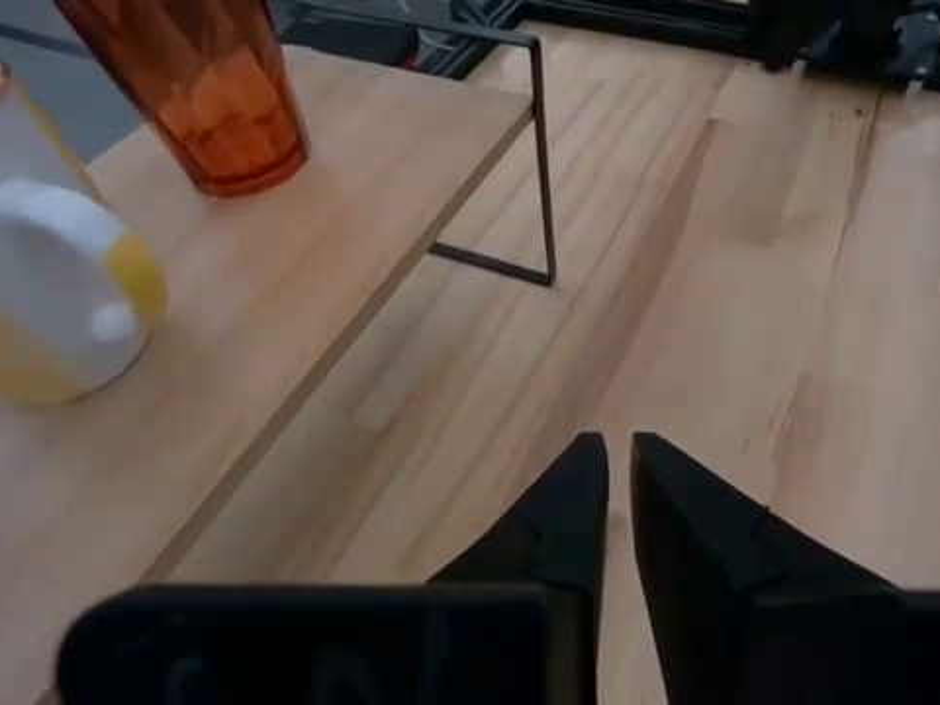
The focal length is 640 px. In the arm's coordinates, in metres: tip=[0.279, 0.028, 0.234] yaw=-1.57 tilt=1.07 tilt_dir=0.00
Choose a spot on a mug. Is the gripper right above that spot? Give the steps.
Mug: pixel (49, 286)
Where the gripper would land: below the picture
Error right in the picture ≈ -0.171 m
Error up in the picture ≈ 0.087 m
Picture right, in the arm's axes = (cos(yaw), sin(yaw)) = (cos(-1.57), sin(-1.57)) = (0.001, -1.000)
Picture up, in the arm's axes = (-sin(yaw), cos(yaw)) = (1.000, 0.001)
Move = error right · picture right + error up · picture up = -0.171 · (0.001, -1.000) + 0.087 · (1.000, 0.001) = (0.087, 0.171) m
Goal = tip + move = (0.279, 0.028) + (0.087, 0.171) = (0.366, 0.199) m
Distance to move = √(0.087² + 0.171²) = 0.192 m
Lined up (within 0.02 m)? 0.192 ≥ 0.02, so no
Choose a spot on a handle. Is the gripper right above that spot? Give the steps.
Handle: pixel (46, 206)
Where the gripper would land: below the picture
Error right in the picture ≈ -0.155 m
Error up in the picture ≈ 0.088 m
Picture right, in the arm's axes = (cos(yaw), sin(yaw)) = (cos(-1.57), sin(-1.57)) = (0.001, -1.000)
Picture up, in the arm's axes = (-sin(yaw), cos(yaw)) = (1.000, 0.001)
Move = error right · picture right + error up · picture up = -0.155 · (0.001, -1.000) + 0.088 · (1.000, 0.001) = (0.088, 0.155) m
Goal = tip + move = (0.279, 0.028) + (0.088, 0.155) = (0.367, 0.183) m
Distance to move = √(0.088² + 0.155²) = 0.178 m
Lined up (within 0.02 m)? 0.178 ≥ 0.02, so no
